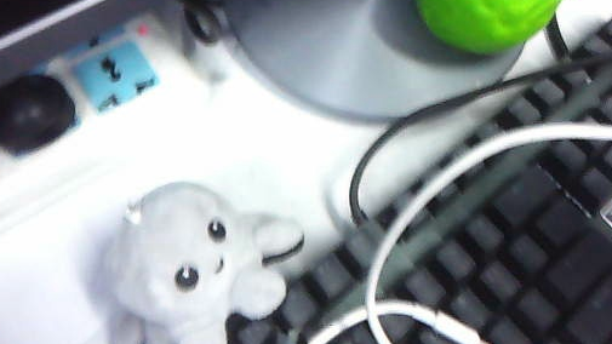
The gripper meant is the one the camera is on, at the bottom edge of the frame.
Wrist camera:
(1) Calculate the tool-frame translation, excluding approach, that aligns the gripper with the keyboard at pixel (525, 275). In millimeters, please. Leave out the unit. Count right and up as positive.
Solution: 91, -102
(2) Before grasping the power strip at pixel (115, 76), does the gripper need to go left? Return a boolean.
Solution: true
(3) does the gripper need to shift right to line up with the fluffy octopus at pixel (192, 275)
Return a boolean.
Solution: false
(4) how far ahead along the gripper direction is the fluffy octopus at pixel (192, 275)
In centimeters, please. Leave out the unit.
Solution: 8.9
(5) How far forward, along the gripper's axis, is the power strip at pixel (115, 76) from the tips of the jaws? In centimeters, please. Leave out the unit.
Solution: 19.2
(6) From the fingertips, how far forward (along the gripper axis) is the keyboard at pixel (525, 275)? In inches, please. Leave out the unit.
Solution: 4.7
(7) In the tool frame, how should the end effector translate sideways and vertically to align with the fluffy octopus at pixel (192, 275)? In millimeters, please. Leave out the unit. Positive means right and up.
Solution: -48, -74
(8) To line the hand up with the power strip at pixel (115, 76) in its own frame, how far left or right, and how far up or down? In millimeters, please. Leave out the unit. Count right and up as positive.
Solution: -107, -39
